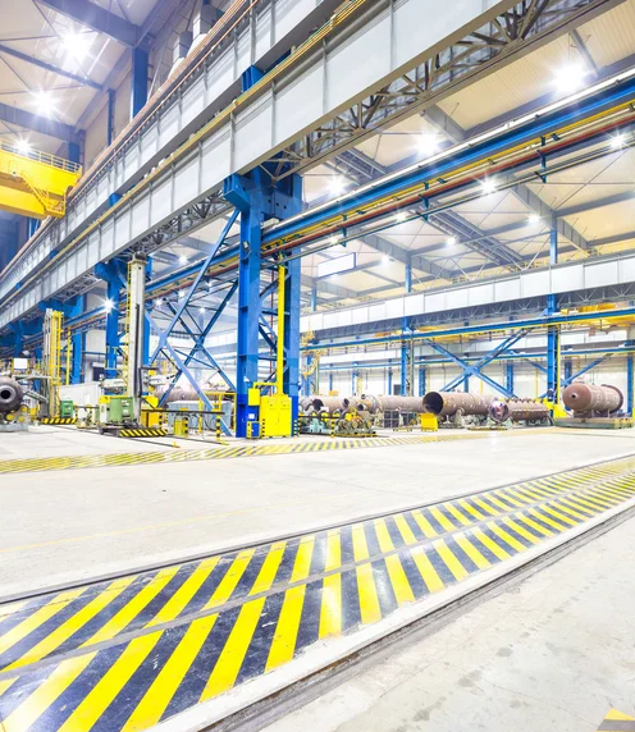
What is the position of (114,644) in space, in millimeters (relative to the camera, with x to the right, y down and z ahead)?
(-1025, 1407, 2254)

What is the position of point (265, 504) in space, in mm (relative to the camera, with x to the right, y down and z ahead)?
(-586, 1573, 5024)

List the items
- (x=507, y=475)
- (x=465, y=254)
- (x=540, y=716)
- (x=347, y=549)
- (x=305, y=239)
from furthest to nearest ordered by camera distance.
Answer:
(x=465, y=254)
(x=305, y=239)
(x=507, y=475)
(x=347, y=549)
(x=540, y=716)

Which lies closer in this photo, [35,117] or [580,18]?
[580,18]

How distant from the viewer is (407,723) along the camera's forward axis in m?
1.70

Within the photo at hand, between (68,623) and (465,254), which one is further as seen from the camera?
(465,254)

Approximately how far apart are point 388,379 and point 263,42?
28.8m

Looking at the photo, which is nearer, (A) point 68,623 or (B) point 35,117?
(A) point 68,623

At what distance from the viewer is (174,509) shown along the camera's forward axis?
15.7 ft

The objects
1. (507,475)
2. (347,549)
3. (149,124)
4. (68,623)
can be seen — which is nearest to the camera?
(68,623)

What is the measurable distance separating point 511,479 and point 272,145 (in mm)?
9692

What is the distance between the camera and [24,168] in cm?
2087

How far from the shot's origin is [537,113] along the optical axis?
8.23 meters

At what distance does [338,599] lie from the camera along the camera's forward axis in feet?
9.00

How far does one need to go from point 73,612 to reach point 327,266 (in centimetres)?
2333

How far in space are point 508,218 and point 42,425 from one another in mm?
23452

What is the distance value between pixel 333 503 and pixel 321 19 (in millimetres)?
11678

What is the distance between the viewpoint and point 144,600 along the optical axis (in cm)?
272

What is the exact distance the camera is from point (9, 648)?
2232mm

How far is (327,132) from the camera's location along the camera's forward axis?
35.7 feet

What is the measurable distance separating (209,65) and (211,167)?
11.1ft

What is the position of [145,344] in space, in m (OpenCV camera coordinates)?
(-6.82, -0.84, 17.56)

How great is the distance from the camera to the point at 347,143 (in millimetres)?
10735
